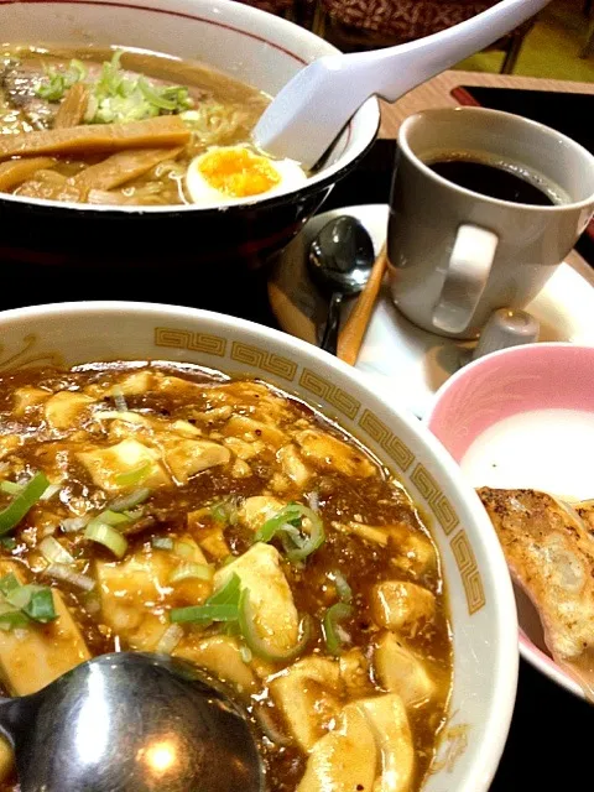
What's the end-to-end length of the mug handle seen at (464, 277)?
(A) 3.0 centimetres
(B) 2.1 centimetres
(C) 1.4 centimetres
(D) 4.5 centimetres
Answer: (D) 4.5 centimetres
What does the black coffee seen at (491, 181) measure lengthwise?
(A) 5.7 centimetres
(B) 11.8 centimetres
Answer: (A) 5.7 centimetres
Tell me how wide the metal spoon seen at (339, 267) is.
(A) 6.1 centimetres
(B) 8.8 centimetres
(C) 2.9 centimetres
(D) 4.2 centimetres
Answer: (C) 2.9 centimetres
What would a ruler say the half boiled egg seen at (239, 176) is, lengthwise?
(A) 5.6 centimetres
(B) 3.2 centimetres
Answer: (A) 5.6 centimetres
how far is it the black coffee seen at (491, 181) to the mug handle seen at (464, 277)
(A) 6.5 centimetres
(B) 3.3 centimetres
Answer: (A) 6.5 centimetres
